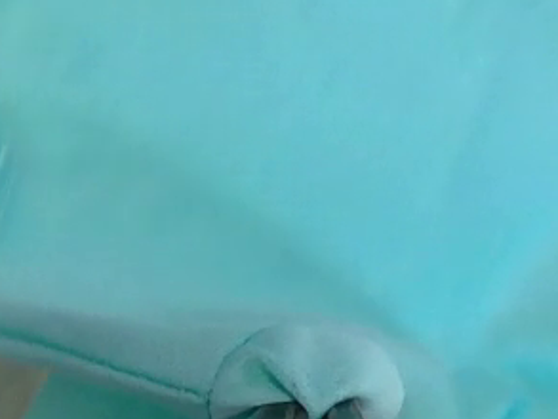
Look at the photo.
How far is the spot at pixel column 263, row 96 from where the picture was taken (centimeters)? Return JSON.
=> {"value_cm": 40.1}
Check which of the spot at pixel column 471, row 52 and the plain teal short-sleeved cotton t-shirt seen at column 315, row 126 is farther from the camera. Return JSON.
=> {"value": "spot at pixel column 471, row 52"}
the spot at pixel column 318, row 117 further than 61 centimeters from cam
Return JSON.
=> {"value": false}
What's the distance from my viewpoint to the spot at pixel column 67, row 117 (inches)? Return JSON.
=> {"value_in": 13.6}
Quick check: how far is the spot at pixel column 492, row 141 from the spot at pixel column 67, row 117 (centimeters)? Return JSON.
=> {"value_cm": 27.6}
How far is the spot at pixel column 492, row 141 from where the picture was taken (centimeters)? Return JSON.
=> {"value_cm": 49.2}
